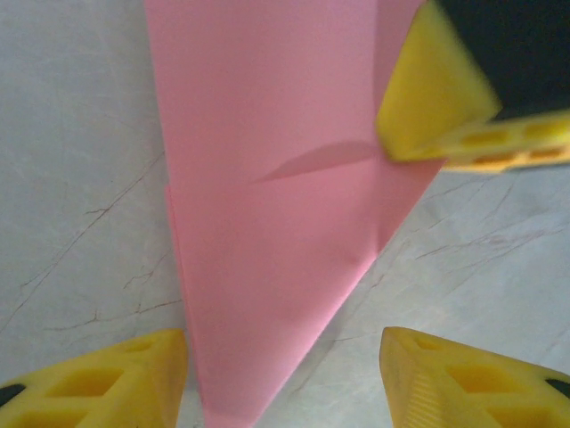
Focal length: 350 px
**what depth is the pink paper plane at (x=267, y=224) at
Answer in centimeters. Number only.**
12.9

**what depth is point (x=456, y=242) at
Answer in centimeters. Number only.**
15.7

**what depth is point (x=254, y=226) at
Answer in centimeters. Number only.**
12.9

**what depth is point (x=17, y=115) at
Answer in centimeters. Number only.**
13.1

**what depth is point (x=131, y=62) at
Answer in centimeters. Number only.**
14.3

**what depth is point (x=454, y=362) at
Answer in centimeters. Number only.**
7.0

